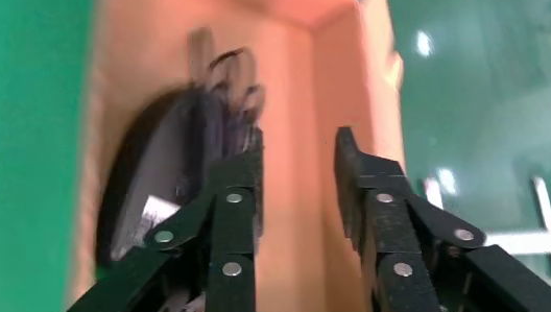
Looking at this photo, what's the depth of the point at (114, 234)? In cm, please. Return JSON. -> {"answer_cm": 21.8}
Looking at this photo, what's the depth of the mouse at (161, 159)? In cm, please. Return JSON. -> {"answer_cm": 24.0}
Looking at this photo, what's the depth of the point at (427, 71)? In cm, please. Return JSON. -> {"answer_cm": 164.1}
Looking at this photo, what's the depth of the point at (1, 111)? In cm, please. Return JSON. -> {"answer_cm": 21.4}
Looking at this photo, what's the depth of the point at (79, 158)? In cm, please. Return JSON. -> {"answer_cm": 23.4}
